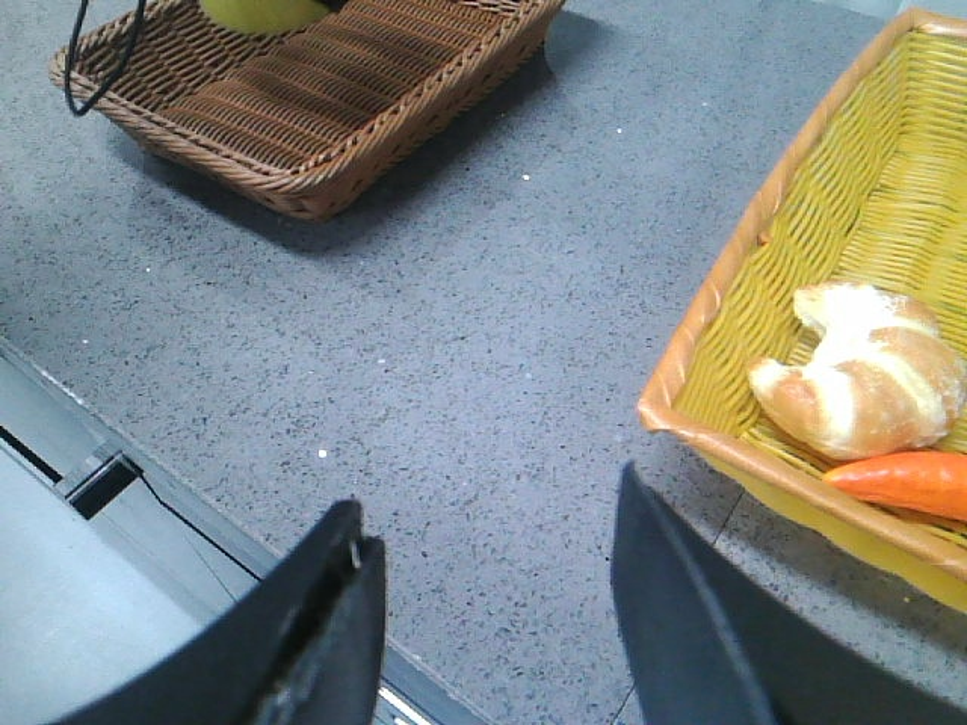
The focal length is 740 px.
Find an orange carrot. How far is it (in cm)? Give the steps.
Location: (907, 481)
Edges: (893, 506), (905, 451)
Size in pixels = √((905 - 893)² + (506 - 451)²) = 56 px
Physical size ≈ 2.3 cm
Depth = focal length · physical size / size in pixels = 740 · 2.3 / 56 = 30.4 cm
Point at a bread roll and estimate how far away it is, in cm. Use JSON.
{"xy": [861, 370], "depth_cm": 31.9}
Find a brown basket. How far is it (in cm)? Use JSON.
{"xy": [334, 106], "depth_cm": 54.4}
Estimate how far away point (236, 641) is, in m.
0.075
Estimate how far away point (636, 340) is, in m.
0.409
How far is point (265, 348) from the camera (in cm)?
41.5
